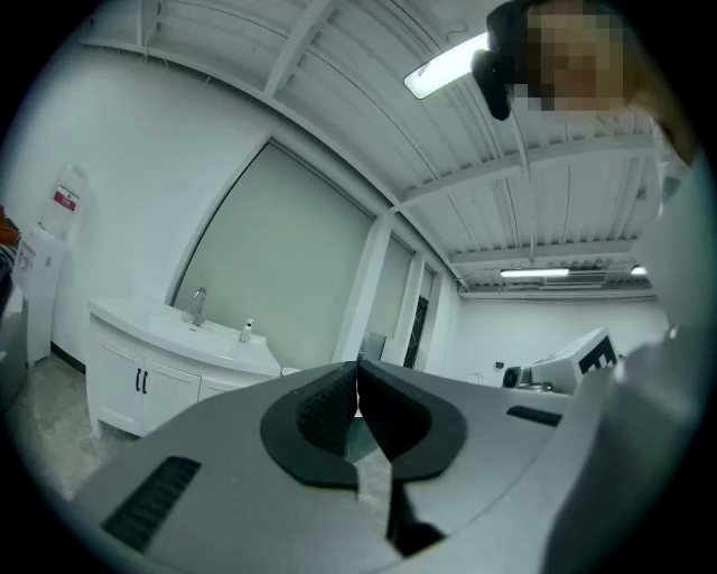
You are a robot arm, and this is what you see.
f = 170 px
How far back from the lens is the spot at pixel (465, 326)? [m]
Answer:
Around 3.38m
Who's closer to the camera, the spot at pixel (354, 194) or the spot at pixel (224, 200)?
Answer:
The spot at pixel (224, 200)
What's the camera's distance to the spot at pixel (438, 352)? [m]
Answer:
Around 2.86m
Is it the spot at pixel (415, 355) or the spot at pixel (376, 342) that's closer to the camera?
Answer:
The spot at pixel (376, 342)
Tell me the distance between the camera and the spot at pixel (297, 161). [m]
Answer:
Around 1.45m
